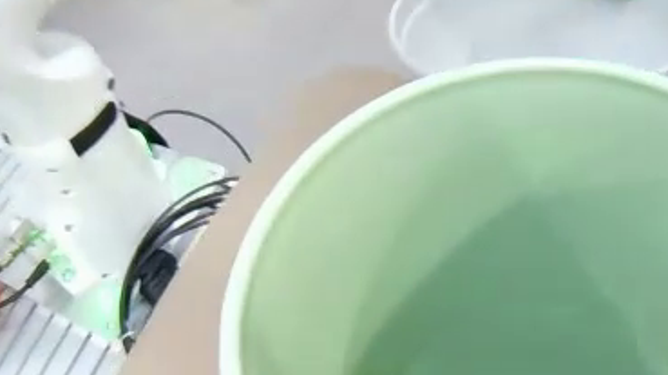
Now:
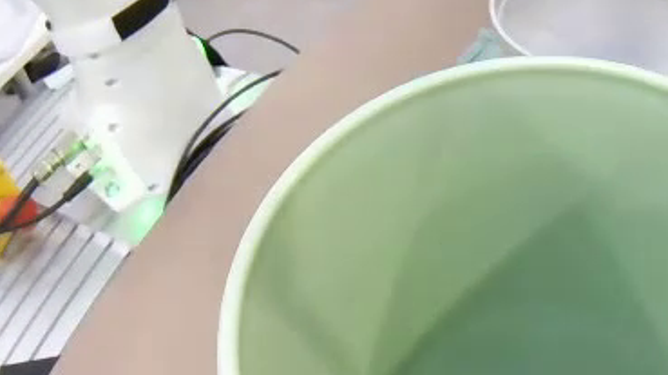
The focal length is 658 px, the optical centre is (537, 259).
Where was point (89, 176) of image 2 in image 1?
[47, 264]
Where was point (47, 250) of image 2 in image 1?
[11, 326]
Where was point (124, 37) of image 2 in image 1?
[80, 154]
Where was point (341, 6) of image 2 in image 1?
[263, 16]
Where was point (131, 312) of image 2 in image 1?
out of view
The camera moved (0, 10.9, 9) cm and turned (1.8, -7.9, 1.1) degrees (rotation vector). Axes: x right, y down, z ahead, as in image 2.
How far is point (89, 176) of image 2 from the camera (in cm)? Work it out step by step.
Same point in image 1: (47, 264)
Lens distortion: too large to triangulate
Depth by eye ~ 51.3 cm
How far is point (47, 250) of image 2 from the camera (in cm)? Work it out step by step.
Same point in image 1: (11, 326)
Lens distortion: too large to triangulate
Depth by eye ~ 52.3 cm
